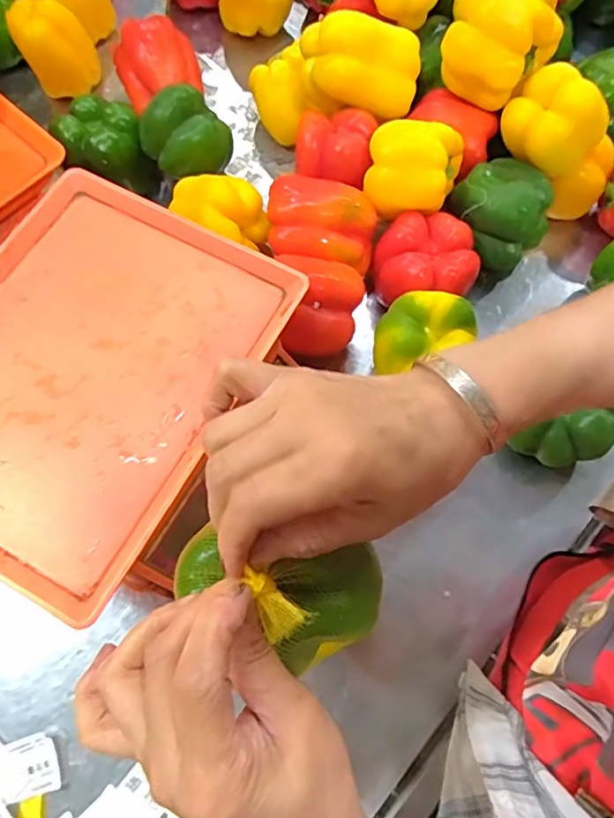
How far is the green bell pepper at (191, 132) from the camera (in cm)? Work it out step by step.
Edges: (177, 84), (177, 180)
Physical size ~ 10.0 cm
Apparent size = 180 - 84 = 96 px
Focal length ~ 560 px
Distance = focal length * physical size / apparent size = 560 * 10.0 / 96 = 58.3 cm
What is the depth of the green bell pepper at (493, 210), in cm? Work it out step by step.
Edges: (548, 180), (477, 252)
Physical size ~ 10.2 cm
Apparent size = sqrt((548 - 477)**2 + (252 - 180)**2) = 101 px
Distance = focal length * physical size / apparent size = 560 * 10.2 / 101 = 56.6 cm
